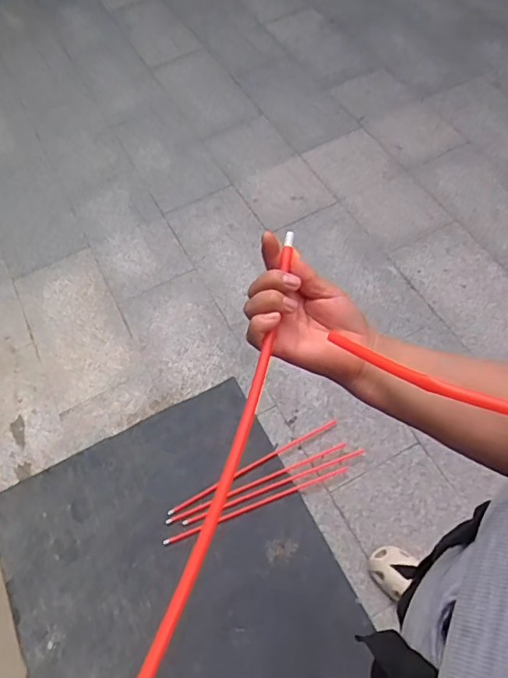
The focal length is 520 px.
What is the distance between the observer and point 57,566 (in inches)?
53.72

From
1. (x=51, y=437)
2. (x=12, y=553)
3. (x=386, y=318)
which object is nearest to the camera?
(x=12, y=553)

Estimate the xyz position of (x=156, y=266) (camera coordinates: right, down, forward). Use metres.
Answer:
(-0.356, -0.267, 1.903)

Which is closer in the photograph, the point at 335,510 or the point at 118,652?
the point at 118,652

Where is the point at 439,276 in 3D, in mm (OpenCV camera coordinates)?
(672, -228, 1884)

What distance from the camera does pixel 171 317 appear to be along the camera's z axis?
5.733 ft

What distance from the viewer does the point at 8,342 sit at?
5.721 ft

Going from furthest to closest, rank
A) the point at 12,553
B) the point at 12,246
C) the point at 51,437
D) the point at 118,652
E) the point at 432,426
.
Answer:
the point at 12,246, the point at 51,437, the point at 12,553, the point at 118,652, the point at 432,426

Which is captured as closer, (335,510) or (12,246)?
(335,510)

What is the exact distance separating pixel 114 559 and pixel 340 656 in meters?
0.62

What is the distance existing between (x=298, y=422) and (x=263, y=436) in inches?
4.38

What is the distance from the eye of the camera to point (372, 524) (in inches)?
55.04

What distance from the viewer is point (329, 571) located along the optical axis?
132.0 centimetres

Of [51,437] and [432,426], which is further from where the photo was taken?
[51,437]

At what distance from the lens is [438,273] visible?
6.215 ft

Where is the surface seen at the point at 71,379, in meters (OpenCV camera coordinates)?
(-0.583, 0.128, 1.657)

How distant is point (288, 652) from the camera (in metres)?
1.25

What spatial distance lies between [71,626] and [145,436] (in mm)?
500

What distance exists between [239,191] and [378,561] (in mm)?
1408

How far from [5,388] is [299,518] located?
1.00 metres

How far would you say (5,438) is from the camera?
61.85 inches

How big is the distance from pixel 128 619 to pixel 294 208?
1.49 metres

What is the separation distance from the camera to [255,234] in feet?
6.22
